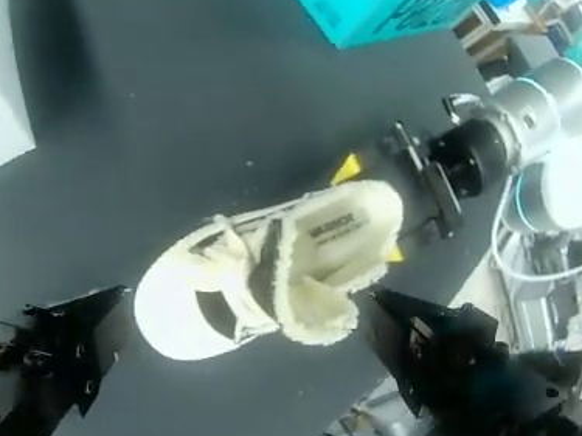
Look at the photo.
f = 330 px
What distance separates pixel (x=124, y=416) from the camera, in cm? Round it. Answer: about 22 centimetres
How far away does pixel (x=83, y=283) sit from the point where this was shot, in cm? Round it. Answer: about 24 centimetres
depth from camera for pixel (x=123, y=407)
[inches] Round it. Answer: about 9 inches
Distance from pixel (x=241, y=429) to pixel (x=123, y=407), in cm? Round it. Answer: about 11 centimetres
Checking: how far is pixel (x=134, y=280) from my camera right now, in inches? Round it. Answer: about 10 inches
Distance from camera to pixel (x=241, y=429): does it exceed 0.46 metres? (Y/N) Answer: N
